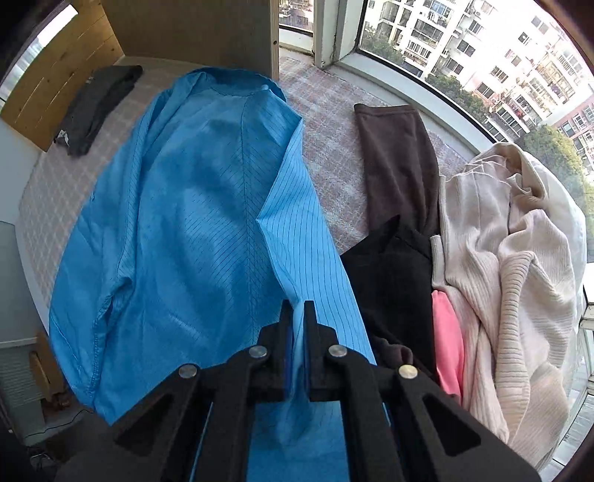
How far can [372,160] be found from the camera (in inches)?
11.01

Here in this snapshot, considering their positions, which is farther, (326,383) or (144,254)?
(144,254)

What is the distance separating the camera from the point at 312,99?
0.996ft

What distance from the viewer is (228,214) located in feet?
0.847

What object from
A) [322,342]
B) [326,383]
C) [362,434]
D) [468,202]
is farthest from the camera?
[468,202]

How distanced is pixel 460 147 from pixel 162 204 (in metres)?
0.464

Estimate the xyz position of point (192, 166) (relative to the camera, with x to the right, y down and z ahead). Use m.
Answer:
(-0.139, -0.108, 0.266)

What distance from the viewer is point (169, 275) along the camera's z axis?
0.826ft

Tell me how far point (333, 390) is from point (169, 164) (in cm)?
31.8

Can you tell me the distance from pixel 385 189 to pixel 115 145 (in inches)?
19.44

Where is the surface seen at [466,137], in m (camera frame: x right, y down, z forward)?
(0.286, -0.188, 0.276)

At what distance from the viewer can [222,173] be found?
0.861 ft

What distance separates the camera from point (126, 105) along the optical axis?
322 mm

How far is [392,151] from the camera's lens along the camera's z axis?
278 millimetres

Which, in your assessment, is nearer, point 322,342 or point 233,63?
point 322,342

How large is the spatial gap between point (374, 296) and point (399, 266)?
42 millimetres

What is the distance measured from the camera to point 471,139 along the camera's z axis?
0.273 m

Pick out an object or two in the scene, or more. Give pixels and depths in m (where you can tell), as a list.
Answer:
- black garment (390, 274): 0.225 m
- wooden panel (55, 73)
- dark folded garment (96, 107)
- cream ribbed knit sweater (519, 267)
